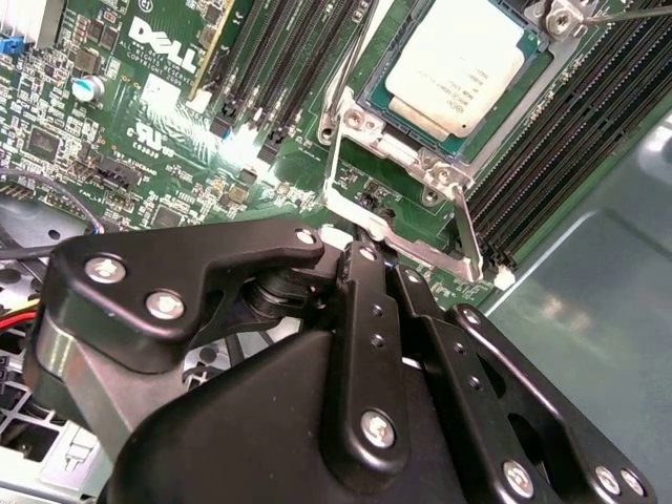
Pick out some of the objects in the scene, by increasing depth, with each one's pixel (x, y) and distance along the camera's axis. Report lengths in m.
black RAM slot: [311, 14], 0.151 m
silver cylindrical capacitor: [87, 88], 0.157 m
black RAM slot: [229, 64], 0.158 m
black RAM slot: [231, 105], 0.159 m
black RAM slot: [314, 67], 0.161 m
black RAM slot: [601, 59], 0.163 m
black RAM slot: [245, 88], 0.163 m
green computer motherboard: [153, 112], 0.170 m
black RAM slot: [639, 110], 0.173 m
black RAM slot: [548, 159], 0.182 m

